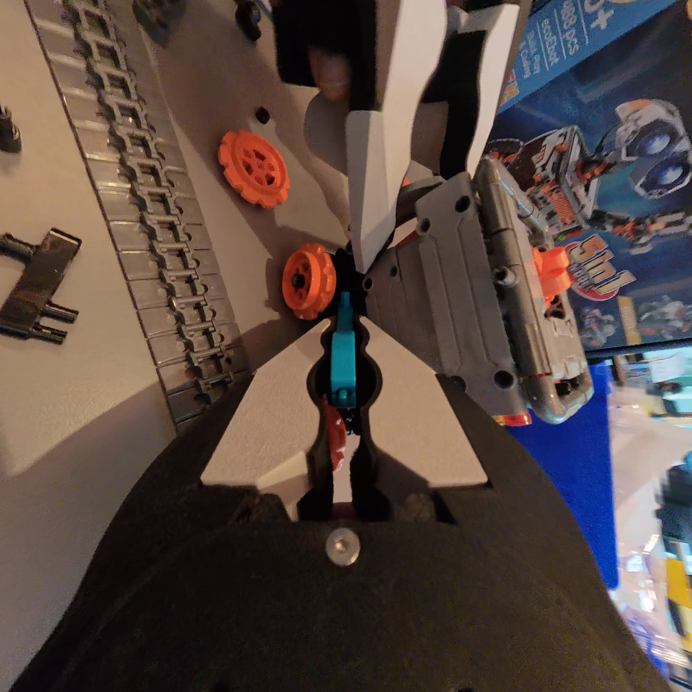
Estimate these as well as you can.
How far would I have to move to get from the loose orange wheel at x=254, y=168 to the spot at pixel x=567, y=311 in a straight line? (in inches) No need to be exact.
Going straight from the loose orange wheel at x=254, y=168 to the spot at pixel x=567, y=311 covers 7 inches.
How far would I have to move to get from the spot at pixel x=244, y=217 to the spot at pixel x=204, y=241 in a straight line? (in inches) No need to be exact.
Going straight from the spot at pixel x=244, y=217 to the spot at pixel x=204, y=241 covers 1 inch.
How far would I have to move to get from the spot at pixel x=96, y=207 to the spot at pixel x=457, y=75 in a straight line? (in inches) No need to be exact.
Going straight from the spot at pixel x=96, y=207 to the spot at pixel x=457, y=75 covers 6 inches.
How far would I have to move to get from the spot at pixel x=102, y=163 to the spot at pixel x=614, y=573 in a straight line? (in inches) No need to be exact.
Going straight from the spot at pixel x=102, y=163 to the spot at pixel x=614, y=573 covers 15 inches.
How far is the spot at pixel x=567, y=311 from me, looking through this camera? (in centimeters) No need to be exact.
In camera coordinates, the spot at pixel x=567, y=311 has a depth of 13 centimeters.
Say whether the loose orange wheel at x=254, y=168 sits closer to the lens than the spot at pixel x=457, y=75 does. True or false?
false
